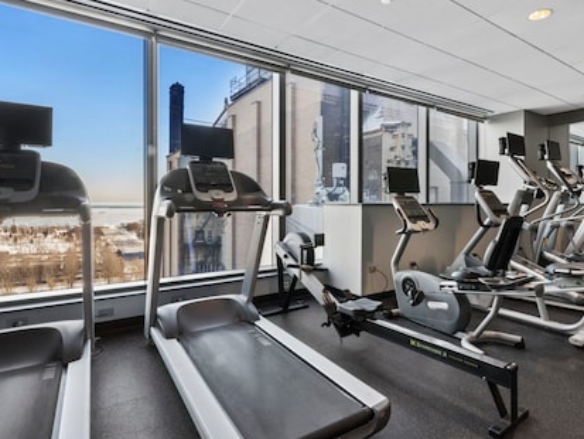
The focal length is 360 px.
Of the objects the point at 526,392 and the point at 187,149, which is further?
the point at 187,149

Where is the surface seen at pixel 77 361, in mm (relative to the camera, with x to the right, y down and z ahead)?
(-1377, 899, 2491)

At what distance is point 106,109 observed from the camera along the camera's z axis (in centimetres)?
355

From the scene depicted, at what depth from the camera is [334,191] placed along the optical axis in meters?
5.19

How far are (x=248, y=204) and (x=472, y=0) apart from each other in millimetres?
2611

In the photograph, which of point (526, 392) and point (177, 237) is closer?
point (526, 392)

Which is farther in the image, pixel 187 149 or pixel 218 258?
pixel 218 258

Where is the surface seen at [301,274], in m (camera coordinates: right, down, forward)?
(0.11, 0.52, 3.64)

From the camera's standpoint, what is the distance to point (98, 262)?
11.9 ft

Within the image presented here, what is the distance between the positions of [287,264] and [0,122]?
2.59 metres

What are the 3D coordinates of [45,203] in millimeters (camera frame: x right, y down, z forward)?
(-1559, -119, 2378)

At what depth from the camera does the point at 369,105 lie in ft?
17.4

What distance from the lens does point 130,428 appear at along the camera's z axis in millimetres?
2118

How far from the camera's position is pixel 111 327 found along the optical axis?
351cm

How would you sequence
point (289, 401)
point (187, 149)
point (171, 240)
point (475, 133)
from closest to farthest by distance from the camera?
point (289, 401), point (187, 149), point (171, 240), point (475, 133)

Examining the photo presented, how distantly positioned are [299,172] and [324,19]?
2035mm

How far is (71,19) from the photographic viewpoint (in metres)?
3.29

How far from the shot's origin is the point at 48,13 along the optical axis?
319cm

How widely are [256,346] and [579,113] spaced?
7174 millimetres

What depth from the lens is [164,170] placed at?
3810 millimetres

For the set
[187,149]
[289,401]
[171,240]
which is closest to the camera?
[289,401]

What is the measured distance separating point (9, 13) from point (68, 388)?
3.14 meters

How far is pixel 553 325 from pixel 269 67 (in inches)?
161
